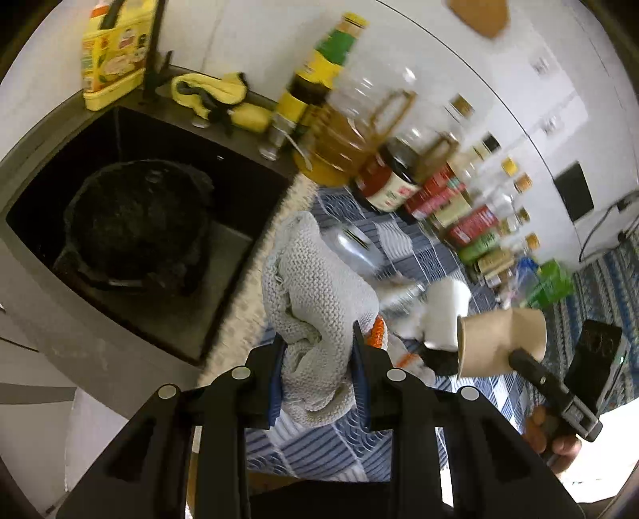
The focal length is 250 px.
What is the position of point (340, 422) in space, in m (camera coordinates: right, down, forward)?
(0.023, 0.181, 0.246)

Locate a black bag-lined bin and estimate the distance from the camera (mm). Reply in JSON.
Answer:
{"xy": [140, 224], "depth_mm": 368}

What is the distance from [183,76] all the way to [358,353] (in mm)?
516

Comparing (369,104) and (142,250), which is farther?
(142,250)

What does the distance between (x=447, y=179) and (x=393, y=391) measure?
1.309ft

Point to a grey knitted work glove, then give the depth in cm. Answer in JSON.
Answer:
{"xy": [316, 288], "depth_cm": 8.8}

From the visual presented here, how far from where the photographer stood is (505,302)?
0.54 meters

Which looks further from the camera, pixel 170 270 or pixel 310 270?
pixel 170 270

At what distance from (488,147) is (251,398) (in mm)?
443

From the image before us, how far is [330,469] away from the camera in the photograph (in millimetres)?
209

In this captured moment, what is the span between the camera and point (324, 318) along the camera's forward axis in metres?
0.09

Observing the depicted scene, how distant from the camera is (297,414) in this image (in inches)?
3.59

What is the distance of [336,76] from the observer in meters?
0.29

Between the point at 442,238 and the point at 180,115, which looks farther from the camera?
the point at 442,238

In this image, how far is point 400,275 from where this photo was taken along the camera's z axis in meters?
0.39

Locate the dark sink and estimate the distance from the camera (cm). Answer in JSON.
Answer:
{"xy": [240, 188], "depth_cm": 39.8}

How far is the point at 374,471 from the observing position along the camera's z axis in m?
0.23

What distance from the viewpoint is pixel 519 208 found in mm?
399

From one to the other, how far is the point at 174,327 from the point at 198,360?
2.73 inches

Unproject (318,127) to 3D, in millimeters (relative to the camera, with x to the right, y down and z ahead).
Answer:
(-4, -207, 326)
